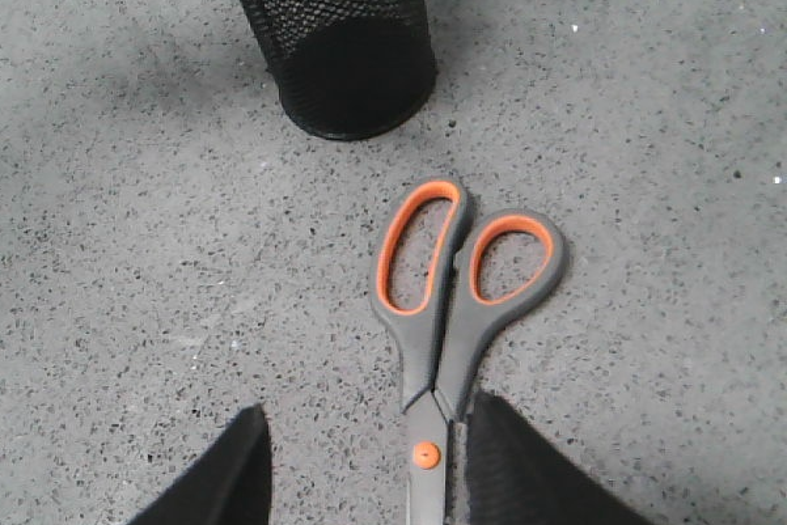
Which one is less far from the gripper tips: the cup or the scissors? The scissors is nearest.
